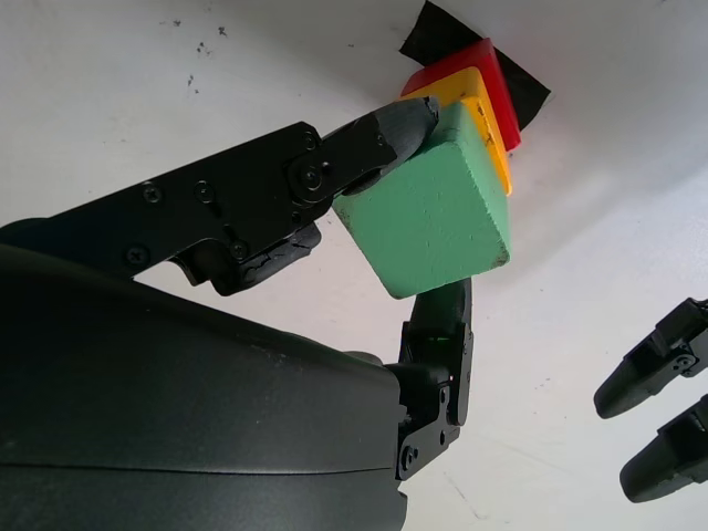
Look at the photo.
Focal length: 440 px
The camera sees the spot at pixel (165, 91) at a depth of 29.5 centimetres.
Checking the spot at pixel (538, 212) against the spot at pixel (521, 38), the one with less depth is the spot at pixel (521, 38).
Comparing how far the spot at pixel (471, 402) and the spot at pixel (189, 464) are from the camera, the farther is the spot at pixel (471, 402).
